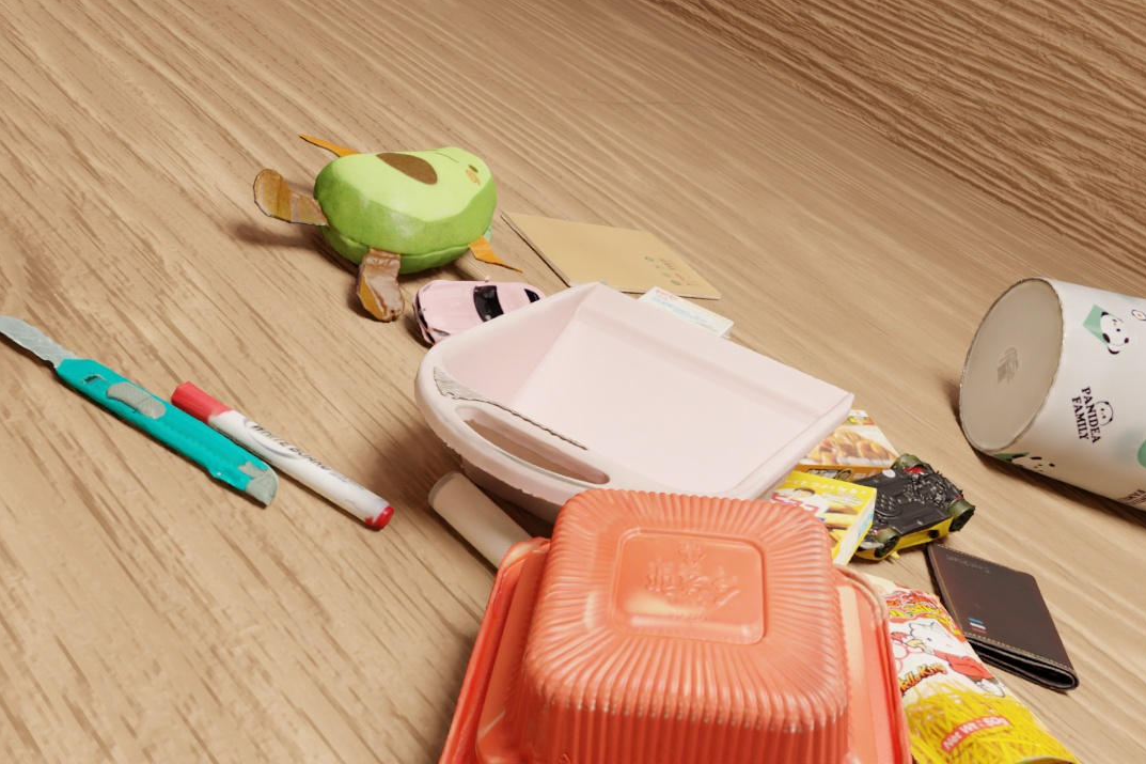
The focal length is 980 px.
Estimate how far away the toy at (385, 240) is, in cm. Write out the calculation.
Endpoints: (255, 203), (496, 203)
Real size ≈ 20.4 cm
Size in the image = 496 − 255 = 241 px
Depth = focal length × real size / size in the image = 980 × 20.4 / 241 = 83.0 cm
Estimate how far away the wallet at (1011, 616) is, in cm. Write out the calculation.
Endpoints: (928, 545), (1078, 685)
Real size ≈ 15.1 cm
Size in the image = √((1078 − 928)² + (685 − 545)²) = 205 px
Depth = focal length × real size / size in the image = 980 × 15.1 / 205 = 72.2 cm
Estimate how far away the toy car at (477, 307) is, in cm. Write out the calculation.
Endpoints: (423, 338), (538, 289)
Real size ≈ 9.8 cm
Size in the image = √((538 − 423)² + (338 − 289)²) = 125 px
Depth = focal length × real size / size in the image = 980 × 9.8 / 125 = 76.8 cm
